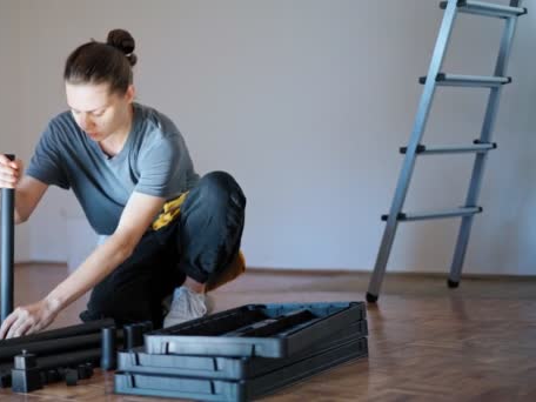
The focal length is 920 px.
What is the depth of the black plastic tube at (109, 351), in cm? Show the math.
Opposite edges: (108, 327), (108, 370)
Real size ~ 9.3 cm
Size in the image = 370 - 327 = 43 px
Distance from the camera = focal length * real size / size in the image = 920 * 9.3 / 43 = 199.0 cm
